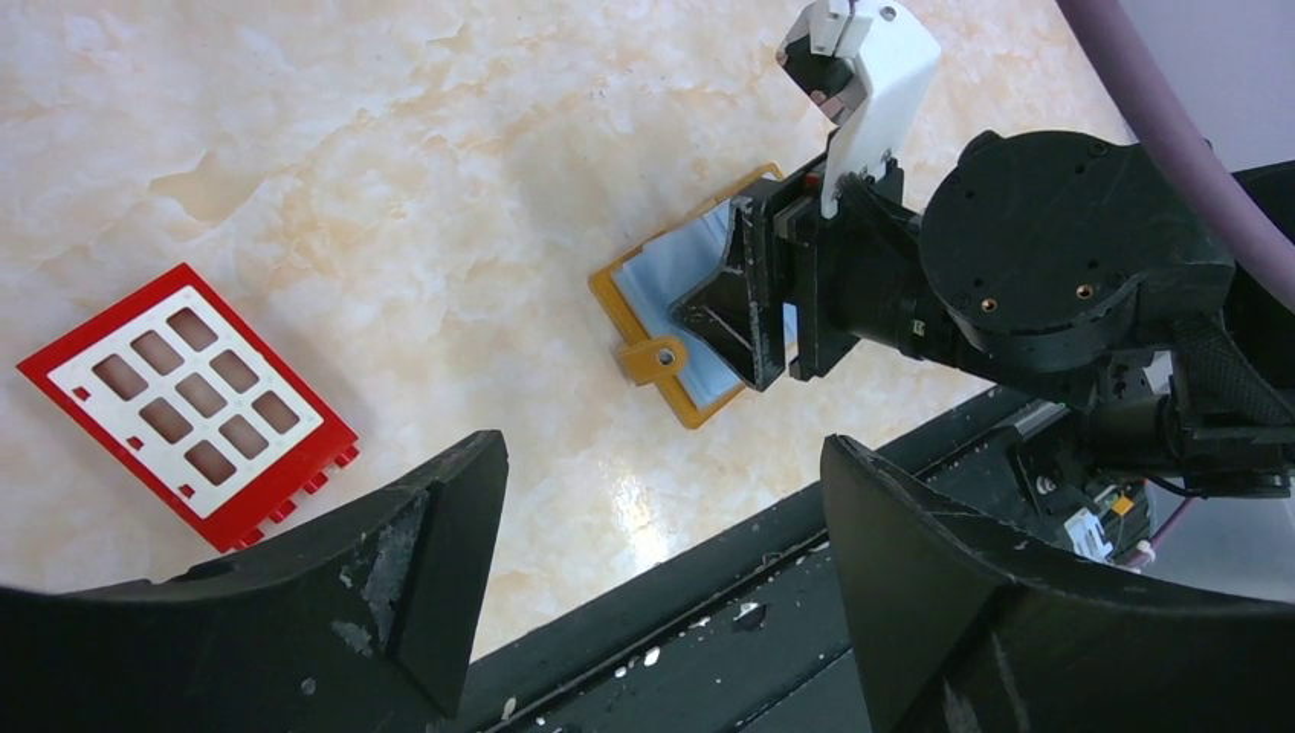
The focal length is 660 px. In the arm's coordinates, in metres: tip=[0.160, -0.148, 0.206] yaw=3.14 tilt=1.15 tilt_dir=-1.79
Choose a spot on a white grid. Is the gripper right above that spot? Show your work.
White grid: pixel (115, 411)
Going straight down, the gripper lands at: (484, 490)
Offset right in the image ≈ -0.141 m
Offset up in the image ≈ 0.023 m
Image right, in the arm's axes = (cos(yaw), sin(yaw)) = (cos(3.14), sin(3.14)) = (-1.000, 0.002)
Image up, in the arm's axes = (-sin(yaw), cos(yaw)) = (-0.002, -1.000)
Move = offset right · image right + offset up · image up = -0.141 · (-1.000, 0.002) + 0.023 · (-0.002, -1.000) = (0.141, -0.023) m
New position = tip + move = (0.160, -0.148) + (0.141, -0.023) = (0.301, -0.171) m
Length of the move = √(0.141² + (-0.023)²) = 0.143 m
Lined up (within 0.02 m)? 0.143 ≥ 0.02, so no
